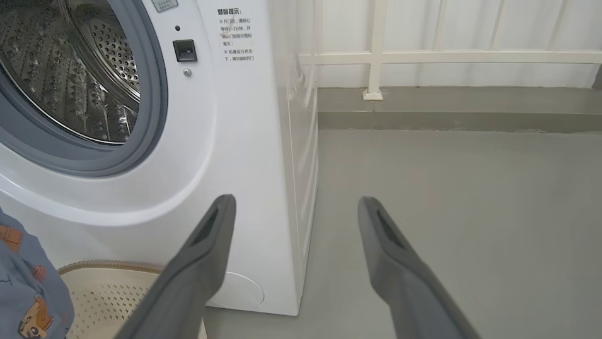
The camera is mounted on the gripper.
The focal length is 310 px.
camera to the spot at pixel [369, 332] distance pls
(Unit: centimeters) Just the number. 53.1
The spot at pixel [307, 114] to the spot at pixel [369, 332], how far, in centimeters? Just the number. 38.1
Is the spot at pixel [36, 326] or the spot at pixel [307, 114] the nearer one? spot at pixel [36, 326]
